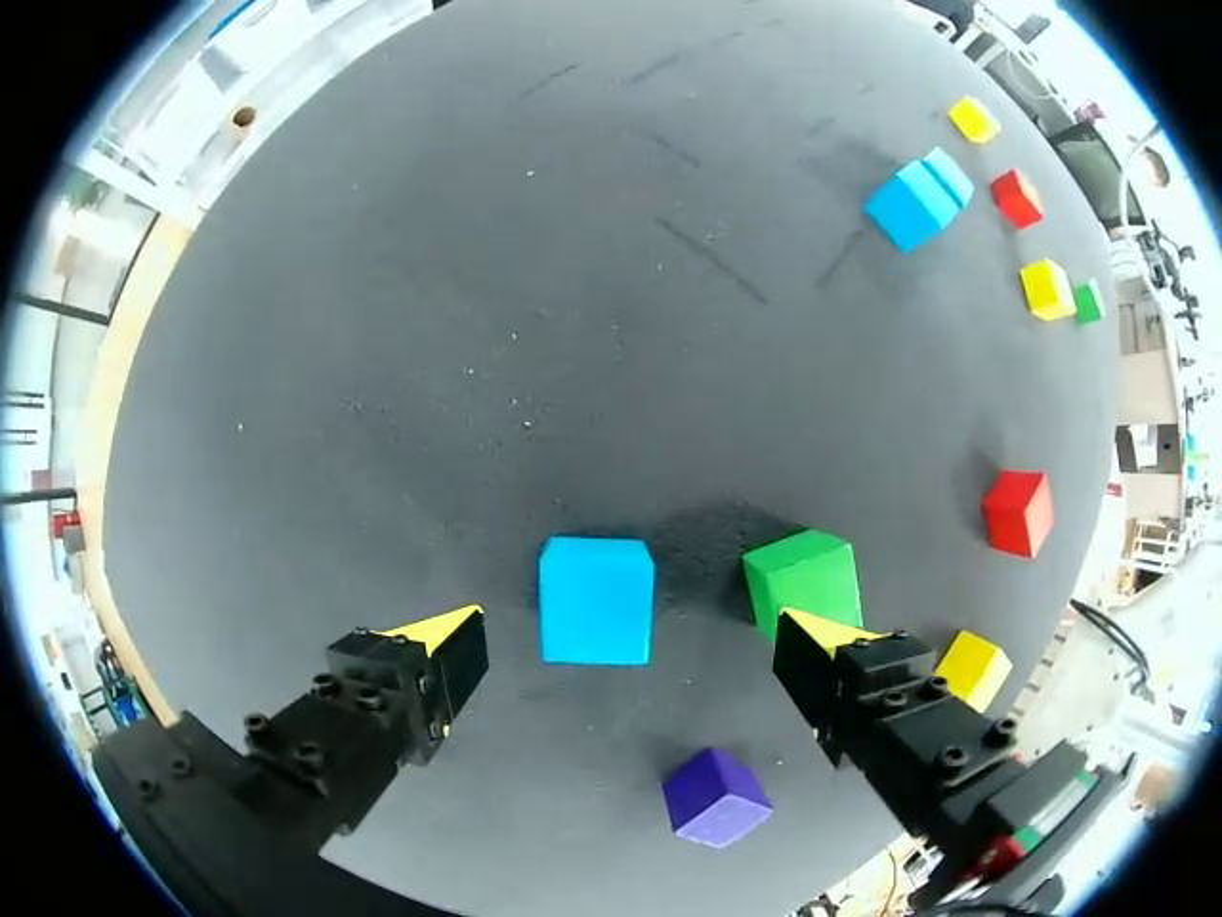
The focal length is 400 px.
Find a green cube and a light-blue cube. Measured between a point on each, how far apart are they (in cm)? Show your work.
Green cube: at (804, 572), depth ≈ 10.6 cm
Light-blue cube: at (596, 581), depth ≈ 10.3 cm
Offset across the image ≈ 5.9 cm
Depth offset = 10.6 - 10.3 = 0.3 cm
Straight-line distance = √(offset across the image² + depth offset²) = √(5.9² + 0.3²) = 5.9 cm
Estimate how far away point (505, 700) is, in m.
0.13
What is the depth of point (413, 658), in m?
0.07
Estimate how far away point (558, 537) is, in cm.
12.5
